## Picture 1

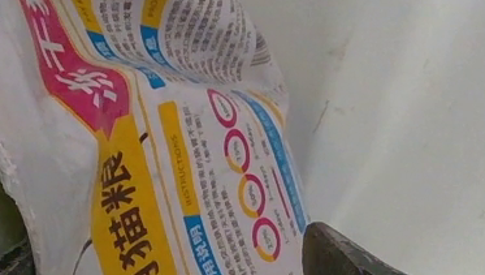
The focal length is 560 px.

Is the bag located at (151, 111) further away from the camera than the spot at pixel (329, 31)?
no
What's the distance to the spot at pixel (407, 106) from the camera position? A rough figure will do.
414 millimeters
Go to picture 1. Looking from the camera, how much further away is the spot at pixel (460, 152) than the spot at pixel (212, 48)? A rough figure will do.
181 millimeters
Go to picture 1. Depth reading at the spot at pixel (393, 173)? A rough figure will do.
415 millimeters
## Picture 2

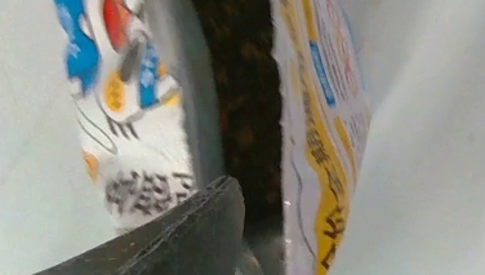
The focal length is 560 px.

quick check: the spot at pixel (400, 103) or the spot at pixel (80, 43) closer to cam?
the spot at pixel (80, 43)
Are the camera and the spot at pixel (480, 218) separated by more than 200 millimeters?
yes
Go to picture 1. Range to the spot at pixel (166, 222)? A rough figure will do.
174 millimeters
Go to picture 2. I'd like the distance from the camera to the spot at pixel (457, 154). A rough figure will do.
501 millimeters
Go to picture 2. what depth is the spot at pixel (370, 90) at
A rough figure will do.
487 millimeters
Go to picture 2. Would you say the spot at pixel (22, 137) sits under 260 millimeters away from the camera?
no
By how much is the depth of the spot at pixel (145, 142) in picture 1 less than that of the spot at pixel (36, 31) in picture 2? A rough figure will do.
278 millimeters
